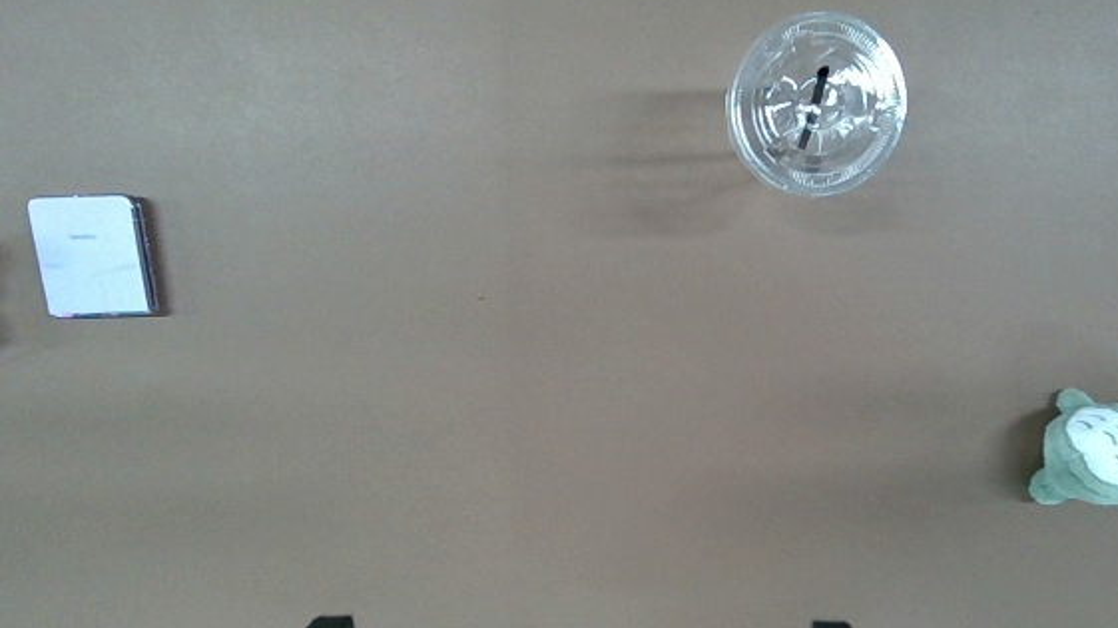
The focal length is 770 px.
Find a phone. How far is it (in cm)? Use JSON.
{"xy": [92, 256], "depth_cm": 54.5}
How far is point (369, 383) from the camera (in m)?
0.588
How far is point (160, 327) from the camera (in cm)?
57.4
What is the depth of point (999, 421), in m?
0.612
